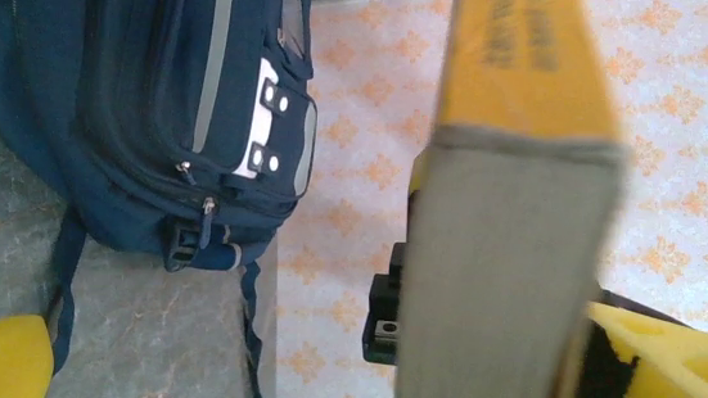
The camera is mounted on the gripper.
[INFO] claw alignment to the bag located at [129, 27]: Left: 90 mm, up: 10 mm
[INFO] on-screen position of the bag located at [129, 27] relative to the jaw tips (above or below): Above
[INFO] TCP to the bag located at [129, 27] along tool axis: 199 mm
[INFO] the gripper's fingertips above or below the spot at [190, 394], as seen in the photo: Above
